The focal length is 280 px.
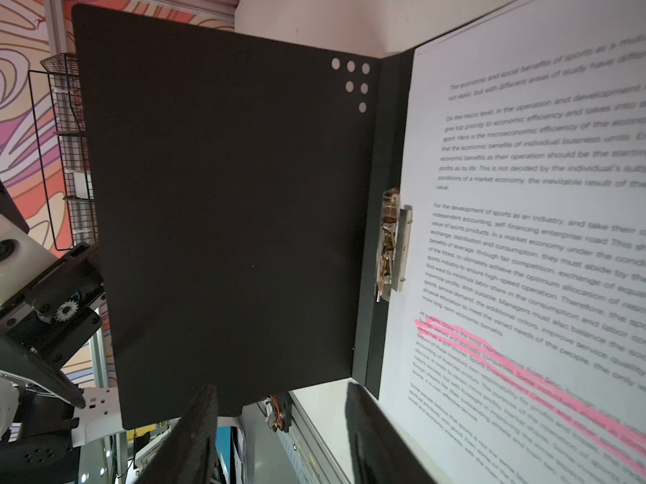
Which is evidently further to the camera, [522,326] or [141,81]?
[522,326]

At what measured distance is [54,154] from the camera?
1.696ft

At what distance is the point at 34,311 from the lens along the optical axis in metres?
0.197

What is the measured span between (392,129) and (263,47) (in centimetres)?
12.7

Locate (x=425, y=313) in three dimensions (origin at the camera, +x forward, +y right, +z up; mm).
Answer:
(248, 82, -56)

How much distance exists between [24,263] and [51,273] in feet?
0.069

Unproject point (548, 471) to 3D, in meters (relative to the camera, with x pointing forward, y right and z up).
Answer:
(0.187, 0.129, -0.125)

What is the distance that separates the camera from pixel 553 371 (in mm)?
182

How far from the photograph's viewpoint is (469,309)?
21.9 cm

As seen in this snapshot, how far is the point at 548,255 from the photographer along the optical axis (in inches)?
7.06

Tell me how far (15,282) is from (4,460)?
1.015ft

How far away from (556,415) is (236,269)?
8.61 inches

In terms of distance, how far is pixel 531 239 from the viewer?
0.185 metres

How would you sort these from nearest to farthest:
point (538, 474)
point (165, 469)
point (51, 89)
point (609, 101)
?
1. point (165, 469)
2. point (609, 101)
3. point (538, 474)
4. point (51, 89)

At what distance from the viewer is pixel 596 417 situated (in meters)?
0.169

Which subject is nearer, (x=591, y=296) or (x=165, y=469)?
(x=165, y=469)

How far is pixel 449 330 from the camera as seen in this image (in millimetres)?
232

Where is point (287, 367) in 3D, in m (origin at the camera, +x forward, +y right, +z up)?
(0.279, -0.038, -0.118)

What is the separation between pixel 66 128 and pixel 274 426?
717 millimetres

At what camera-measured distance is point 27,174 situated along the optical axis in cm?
50.2

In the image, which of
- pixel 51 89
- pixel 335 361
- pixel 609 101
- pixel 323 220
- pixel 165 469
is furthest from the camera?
pixel 51 89

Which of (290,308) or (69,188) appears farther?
(69,188)

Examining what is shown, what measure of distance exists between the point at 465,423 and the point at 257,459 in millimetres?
666
